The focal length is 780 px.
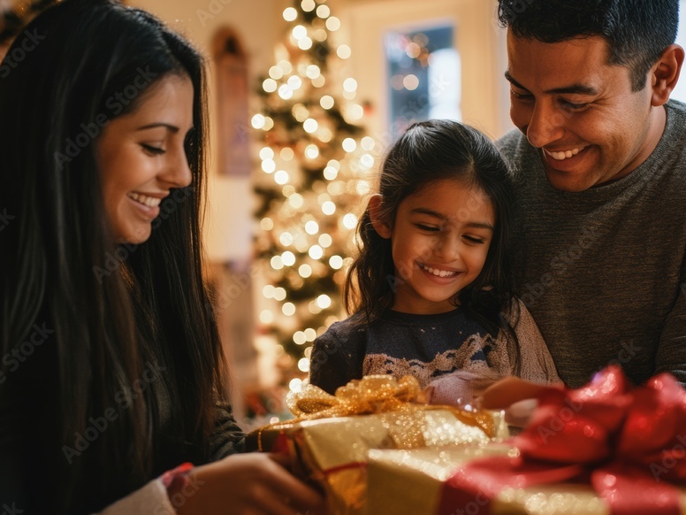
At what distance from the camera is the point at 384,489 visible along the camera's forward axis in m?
0.83

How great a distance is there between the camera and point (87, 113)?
1.14 meters

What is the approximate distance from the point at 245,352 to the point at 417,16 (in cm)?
263

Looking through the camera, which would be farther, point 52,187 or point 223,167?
point 223,167

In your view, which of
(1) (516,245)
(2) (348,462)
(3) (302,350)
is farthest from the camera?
(3) (302,350)

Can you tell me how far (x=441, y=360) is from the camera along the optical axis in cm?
157

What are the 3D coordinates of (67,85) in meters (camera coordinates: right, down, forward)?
(-0.40, -0.25, 1.12)

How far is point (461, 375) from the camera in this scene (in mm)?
1447

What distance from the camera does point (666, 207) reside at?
4.83 ft

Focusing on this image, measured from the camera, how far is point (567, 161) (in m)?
1.53

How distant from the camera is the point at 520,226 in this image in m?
1.67

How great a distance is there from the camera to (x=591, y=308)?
151 centimetres

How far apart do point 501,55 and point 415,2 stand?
0.74 m

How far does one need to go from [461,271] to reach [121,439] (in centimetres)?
76

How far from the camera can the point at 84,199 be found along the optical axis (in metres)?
1.15

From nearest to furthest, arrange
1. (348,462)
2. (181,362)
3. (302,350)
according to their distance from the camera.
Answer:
1. (348,462)
2. (181,362)
3. (302,350)

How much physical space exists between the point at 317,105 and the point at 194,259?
11.4ft

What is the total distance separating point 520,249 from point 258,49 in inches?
181

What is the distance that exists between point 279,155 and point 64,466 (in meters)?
4.07

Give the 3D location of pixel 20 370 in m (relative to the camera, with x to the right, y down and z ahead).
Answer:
(-0.45, 0.16, 1.08)

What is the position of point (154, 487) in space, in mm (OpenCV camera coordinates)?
(-253, 307, 1036)

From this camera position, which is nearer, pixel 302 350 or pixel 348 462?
pixel 348 462

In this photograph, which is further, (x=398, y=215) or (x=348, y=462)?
(x=398, y=215)
